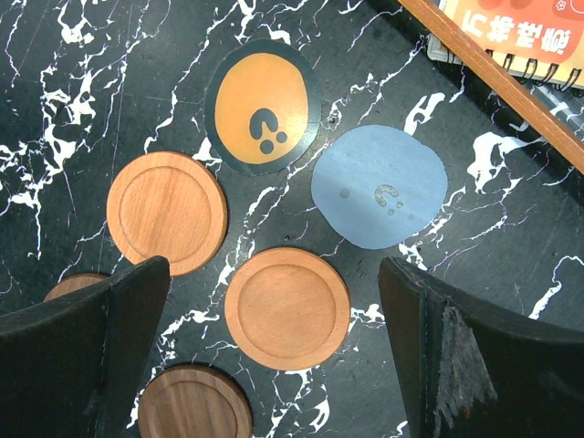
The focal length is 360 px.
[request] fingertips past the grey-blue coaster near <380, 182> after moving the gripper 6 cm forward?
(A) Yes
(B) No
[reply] B
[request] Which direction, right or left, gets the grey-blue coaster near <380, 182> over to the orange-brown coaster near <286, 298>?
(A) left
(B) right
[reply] A
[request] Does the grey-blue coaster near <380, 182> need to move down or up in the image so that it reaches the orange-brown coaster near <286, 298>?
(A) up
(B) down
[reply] B
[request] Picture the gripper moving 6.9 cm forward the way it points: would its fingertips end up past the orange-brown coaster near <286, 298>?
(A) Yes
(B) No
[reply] A
